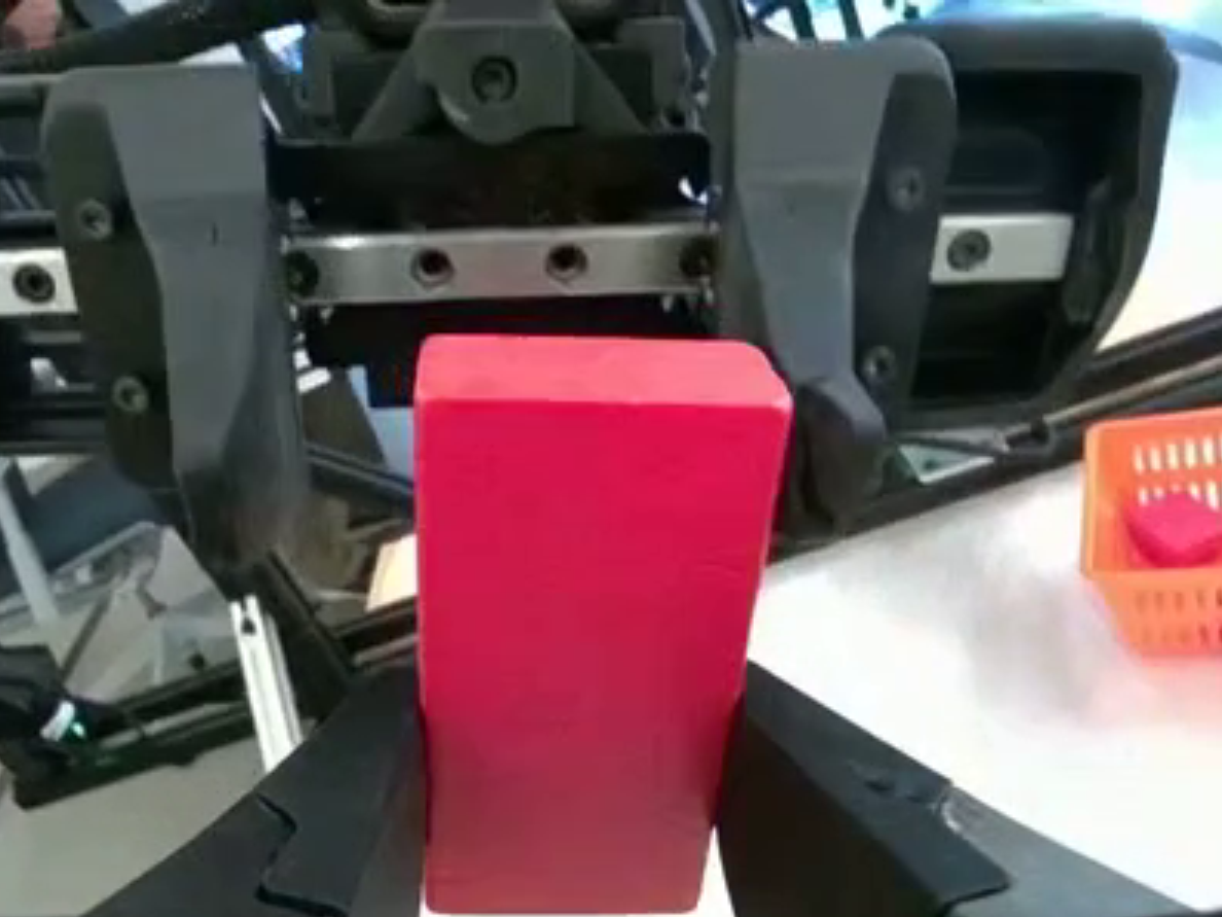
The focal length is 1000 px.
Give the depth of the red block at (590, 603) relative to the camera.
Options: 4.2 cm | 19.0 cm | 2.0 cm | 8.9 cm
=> 8.9 cm
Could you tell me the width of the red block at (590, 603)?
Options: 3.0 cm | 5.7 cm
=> 3.0 cm
